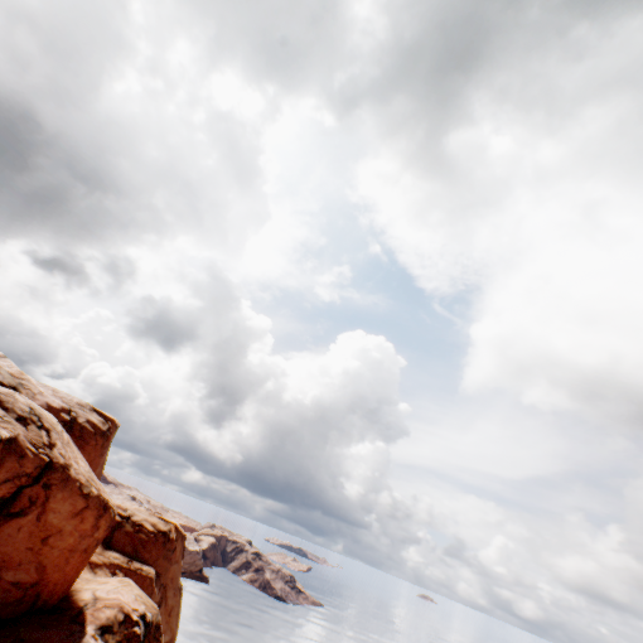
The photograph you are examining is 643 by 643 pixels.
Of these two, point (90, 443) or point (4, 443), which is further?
point (90, 443)

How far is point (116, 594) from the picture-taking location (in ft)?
96.8

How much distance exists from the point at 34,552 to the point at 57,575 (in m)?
2.58

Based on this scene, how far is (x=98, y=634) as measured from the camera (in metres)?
25.6

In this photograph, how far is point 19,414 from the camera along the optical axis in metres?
26.8

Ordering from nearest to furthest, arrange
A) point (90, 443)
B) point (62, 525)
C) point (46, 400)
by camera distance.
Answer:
1. point (62, 525)
2. point (46, 400)
3. point (90, 443)

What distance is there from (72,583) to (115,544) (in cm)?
1572

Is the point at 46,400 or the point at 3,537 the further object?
the point at 46,400

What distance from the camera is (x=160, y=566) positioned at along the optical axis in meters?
45.5

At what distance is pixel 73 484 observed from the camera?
2817 cm

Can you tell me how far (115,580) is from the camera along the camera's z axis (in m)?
32.8

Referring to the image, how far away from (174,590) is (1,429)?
3740 cm

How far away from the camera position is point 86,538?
2864cm

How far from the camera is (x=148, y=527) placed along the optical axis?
46.9m

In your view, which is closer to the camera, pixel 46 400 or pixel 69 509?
pixel 69 509

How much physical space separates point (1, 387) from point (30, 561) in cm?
1224

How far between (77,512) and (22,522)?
3.74 metres

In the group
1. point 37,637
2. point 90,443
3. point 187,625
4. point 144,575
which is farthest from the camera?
point 187,625

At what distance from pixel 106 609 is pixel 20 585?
6.14m

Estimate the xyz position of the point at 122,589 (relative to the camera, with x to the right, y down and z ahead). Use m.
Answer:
(-16.15, 21.70, 30.82)

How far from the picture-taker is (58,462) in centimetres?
2750

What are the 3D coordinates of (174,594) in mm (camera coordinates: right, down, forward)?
(-18861, 34795, 48926)

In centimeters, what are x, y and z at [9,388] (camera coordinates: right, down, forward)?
(-2473, 541, 3004)
